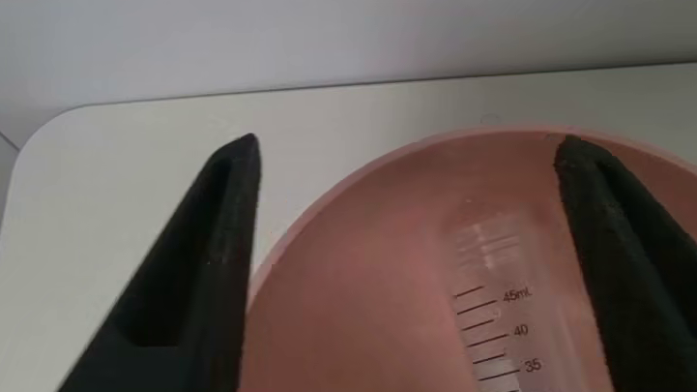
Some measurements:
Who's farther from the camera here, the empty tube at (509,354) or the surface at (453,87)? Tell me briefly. The surface at (453,87), by depth.
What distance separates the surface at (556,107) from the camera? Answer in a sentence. It's 24.7 cm away.
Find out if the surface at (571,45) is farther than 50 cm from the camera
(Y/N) N.
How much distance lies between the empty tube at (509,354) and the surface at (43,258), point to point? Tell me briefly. Roughly 16.9 cm.
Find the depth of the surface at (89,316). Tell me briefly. Somewhere near 22.4 cm.
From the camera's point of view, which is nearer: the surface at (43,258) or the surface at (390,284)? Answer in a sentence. That's the surface at (390,284).
